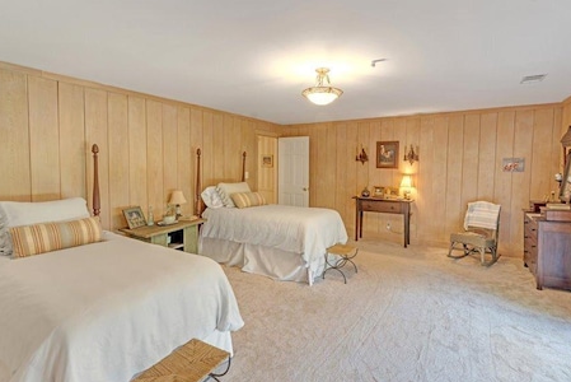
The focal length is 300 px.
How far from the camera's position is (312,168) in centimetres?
652

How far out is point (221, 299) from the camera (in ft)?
7.35

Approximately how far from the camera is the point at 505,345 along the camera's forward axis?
7.94 feet

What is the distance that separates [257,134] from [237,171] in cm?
95

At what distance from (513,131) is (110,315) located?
5.45 metres

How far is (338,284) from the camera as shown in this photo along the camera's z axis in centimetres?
370

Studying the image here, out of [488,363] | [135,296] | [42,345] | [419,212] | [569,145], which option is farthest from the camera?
[419,212]

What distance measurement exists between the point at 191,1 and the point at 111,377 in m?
2.03

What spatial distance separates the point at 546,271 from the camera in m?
3.36

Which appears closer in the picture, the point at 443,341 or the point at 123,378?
the point at 123,378

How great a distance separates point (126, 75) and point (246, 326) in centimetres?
279

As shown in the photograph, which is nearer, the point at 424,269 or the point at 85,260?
the point at 85,260

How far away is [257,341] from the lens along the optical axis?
2.60 meters

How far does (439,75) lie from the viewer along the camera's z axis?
2.92 m

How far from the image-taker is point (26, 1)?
1748 mm

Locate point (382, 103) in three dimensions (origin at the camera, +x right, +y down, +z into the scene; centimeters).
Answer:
(146, -132, 433)

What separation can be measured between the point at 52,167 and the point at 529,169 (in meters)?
6.23

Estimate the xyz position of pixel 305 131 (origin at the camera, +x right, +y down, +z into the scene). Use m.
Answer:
(0.48, -1.32, 6.51)

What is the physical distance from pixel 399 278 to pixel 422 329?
1.18 m

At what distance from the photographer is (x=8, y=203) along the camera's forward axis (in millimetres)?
2700

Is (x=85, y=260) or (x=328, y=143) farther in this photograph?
(x=328, y=143)

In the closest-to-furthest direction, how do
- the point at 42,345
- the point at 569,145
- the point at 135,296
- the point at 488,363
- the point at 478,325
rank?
the point at 42,345 < the point at 135,296 < the point at 488,363 < the point at 478,325 < the point at 569,145

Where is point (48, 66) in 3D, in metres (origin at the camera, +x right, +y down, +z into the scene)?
(-2.25, -1.21, 2.99)
